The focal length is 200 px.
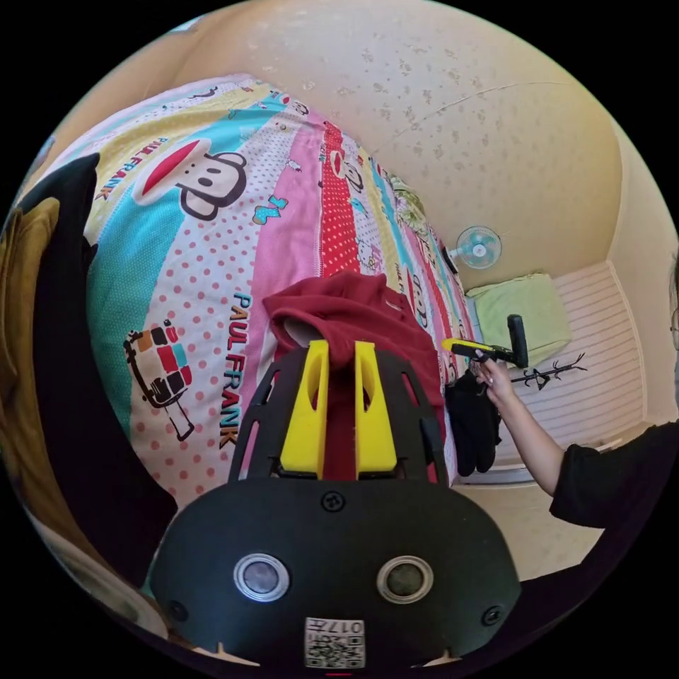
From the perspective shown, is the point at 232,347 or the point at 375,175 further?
the point at 375,175

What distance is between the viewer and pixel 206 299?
179mm

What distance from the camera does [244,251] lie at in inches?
8.83

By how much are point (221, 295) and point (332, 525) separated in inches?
8.94

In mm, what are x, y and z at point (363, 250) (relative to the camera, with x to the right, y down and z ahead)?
(49, -227, 434)

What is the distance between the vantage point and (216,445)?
0.152m

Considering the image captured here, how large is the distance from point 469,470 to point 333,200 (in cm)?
92.2

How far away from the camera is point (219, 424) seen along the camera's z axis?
161 mm

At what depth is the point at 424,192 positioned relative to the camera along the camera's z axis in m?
1.070

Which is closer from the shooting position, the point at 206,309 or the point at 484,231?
the point at 206,309

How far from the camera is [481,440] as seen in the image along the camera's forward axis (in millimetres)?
519

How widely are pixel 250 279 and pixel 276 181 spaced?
23.7 cm

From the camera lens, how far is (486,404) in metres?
0.542

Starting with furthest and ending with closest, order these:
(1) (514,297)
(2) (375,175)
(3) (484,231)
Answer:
(1) (514,297), (3) (484,231), (2) (375,175)

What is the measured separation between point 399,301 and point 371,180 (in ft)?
2.265

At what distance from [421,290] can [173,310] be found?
712mm

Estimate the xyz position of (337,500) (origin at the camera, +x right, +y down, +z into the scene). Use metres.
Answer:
(-0.002, 0.045, 0.048)

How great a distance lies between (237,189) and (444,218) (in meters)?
1.606

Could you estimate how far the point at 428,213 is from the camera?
123.1 centimetres

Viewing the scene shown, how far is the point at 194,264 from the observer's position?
6.78 inches

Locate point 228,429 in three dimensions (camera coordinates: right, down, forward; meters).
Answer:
(-0.112, 0.080, 0.166)

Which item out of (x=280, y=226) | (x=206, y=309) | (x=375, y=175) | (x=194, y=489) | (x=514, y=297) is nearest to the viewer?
(x=194, y=489)

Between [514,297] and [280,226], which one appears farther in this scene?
[514,297]
